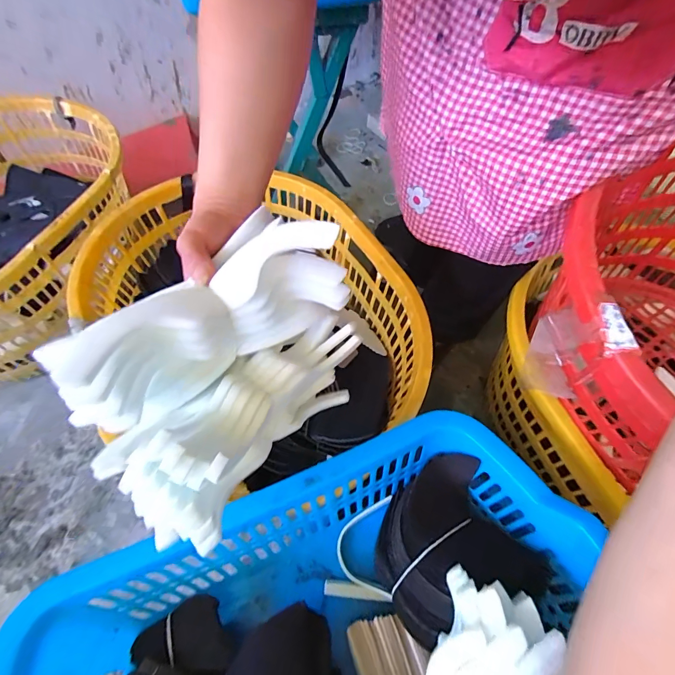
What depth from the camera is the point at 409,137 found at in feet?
1.524

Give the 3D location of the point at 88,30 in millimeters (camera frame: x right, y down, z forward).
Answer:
(-639, -786, 955)

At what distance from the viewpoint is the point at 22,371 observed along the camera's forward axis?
752 millimetres

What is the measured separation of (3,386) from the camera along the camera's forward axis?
0.753 meters

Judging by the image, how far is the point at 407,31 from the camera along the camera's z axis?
16.15 inches

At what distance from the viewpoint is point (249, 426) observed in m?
0.298

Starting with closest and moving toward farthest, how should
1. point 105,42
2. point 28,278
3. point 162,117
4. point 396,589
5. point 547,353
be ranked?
point 396,589, point 547,353, point 28,278, point 105,42, point 162,117

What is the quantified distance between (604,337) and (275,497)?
332mm

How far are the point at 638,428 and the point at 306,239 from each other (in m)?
0.345

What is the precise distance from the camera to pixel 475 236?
1.621ft

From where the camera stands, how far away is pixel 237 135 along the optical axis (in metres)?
0.340

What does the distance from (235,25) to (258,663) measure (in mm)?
577

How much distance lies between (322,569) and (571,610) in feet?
0.908

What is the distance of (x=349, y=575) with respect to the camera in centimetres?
46.0

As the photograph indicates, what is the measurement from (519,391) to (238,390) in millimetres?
469

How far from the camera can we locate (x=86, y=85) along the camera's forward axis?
1.021 meters

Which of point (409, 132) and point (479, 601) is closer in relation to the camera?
point (479, 601)

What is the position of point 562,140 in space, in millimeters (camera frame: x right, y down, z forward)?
(216, -189, 357)

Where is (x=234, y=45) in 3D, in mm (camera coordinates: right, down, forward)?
(-87, -248, 317)

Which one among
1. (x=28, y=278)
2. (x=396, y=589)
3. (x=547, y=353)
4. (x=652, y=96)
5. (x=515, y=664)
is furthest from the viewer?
(x=28, y=278)

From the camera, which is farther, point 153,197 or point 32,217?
point 32,217

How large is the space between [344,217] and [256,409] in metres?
0.459

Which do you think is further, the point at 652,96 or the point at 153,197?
the point at 153,197
